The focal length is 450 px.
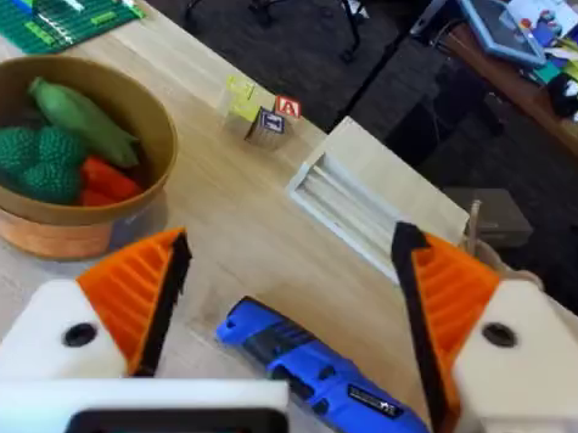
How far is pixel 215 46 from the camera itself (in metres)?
2.006

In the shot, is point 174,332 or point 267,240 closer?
point 174,332

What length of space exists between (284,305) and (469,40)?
3.666ft

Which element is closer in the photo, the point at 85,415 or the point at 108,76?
the point at 85,415

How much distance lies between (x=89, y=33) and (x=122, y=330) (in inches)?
18.59

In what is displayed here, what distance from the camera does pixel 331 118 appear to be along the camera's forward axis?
2084 mm

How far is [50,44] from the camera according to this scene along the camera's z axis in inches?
17.99

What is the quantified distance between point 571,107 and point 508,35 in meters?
0.274

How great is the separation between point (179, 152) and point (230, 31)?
185.3 cm

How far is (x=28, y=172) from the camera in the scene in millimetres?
275

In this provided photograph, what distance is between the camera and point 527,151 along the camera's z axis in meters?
2.683

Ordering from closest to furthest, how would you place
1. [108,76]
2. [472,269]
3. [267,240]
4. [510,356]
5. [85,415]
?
[85,415] < [510,356] < [472,269] < [108,76] < [267,240]

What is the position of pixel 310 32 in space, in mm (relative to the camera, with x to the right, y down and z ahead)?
(118, -1005, 2416)

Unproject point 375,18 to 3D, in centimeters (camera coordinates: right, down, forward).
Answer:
(54.8, -126.0, 283.1)

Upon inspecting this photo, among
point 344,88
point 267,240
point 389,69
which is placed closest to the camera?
point 267,240

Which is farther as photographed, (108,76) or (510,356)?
(108,76)

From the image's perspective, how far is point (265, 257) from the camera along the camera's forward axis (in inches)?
17.10

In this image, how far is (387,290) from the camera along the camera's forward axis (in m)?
0.477

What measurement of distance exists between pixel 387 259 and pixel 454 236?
7.9 centimetres

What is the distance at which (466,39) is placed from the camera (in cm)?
123.6

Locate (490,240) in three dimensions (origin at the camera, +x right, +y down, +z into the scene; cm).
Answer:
(89.0, 10.4, 198.5)

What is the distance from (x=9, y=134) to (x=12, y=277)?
116mm

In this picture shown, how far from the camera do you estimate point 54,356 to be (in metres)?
0.105
